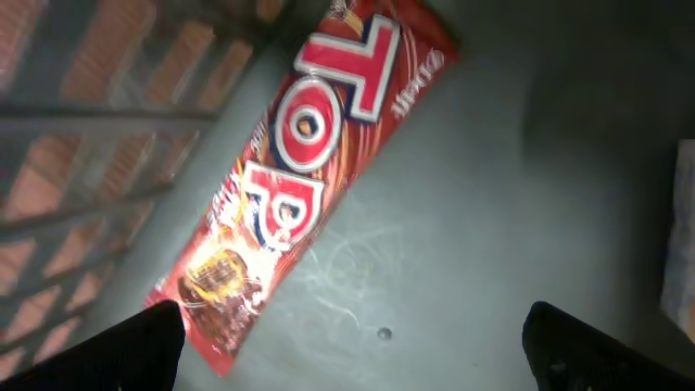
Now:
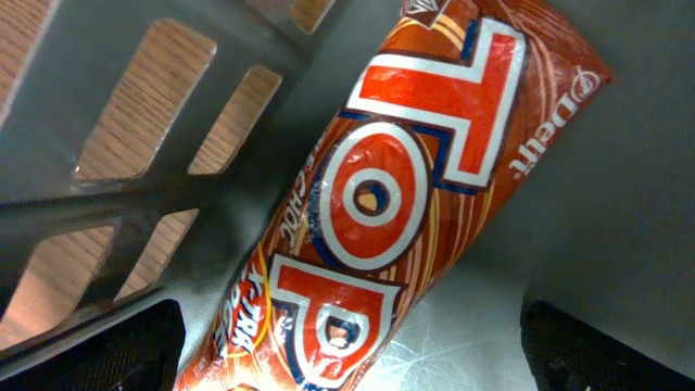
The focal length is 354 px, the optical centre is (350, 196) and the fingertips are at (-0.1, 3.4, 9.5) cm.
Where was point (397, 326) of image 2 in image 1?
[327, 210]
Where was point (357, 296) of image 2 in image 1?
[298, 189]
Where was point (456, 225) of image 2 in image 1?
[358, 145]
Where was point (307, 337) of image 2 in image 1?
[268, 216]
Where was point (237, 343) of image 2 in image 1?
[223, 222]
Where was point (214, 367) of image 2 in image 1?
[207, 239]
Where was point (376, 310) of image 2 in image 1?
[310, 197]
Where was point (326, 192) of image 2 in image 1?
[279, 122]
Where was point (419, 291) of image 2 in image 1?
[337, 187]
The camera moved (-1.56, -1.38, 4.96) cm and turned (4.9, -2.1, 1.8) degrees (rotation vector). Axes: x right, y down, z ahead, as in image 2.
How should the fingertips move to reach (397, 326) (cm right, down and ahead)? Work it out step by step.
Same point in image 1: (327, 210)
Lens distortion: small
With the camera's turn undone = (327, 210) rotated by (-4.9, 2.1, -1.8) degrees = (341, 241)
Shift in y = 241 - 326 = -85 px
Pixels from centre = 241 - 196 = 45 px
Depth = (focal length · move down - pixels from centre · move ahead) / shift = (354 · (-1.38) - 45 · 4.96) / (-85) = (-488.52 - 223.2) / (-85) = -711.72 / (-85) = 8.4 cm
Right of the camera = (x - centre x) · depth / focal length = (397 - 350) · 8.4 / 354 = 1.1 cm
Down from the camera = (y - centre y) · depth / focal length = (326 - 196) · 8.4 / 354 = 3.1 cm
Offset = (right, down, depth) - fingertips = (1.1, 3.1, 8.4) - (-0.1, 3.4, 9.5) = (1.2, -0.3, -1.1) cm
Between the fingers? yes
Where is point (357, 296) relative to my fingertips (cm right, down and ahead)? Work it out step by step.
Same point in image 1: (298, 189)
Lens distortion: small
With the camera's turn undone = (298, 189) rotated by (-4.9, 2.1, -1.8) degrees = (311, 221)
Shift in y = 221 - 296 = -75 px
Pixels from centre = 221 - 196 = 25 px
Depth = (focal length · move down - pixels from centre · move ahead) / shift = (354 · (-1.38) - 25 · 4.96) / (-75) = (-488.52 - 124) / (-75) = -612.52 / (-75) = 8.2 cm
Right of the camera = (x - centre x) · depth / focal length = (357 - 350) · 8.2 / 354 = 0.2 cm
Down from the camera = (y - centre y) · depth / focal length = (296 - 196) · 8.2 / 354 = 2.3 cm
Offset = (right, down, depth) - fingertips = (0.2, 2.3, 8.2) - (-0.1, 3.4, 9.5) = (0.3, -1.1, -1.3) cm
Between the fingers? maybe
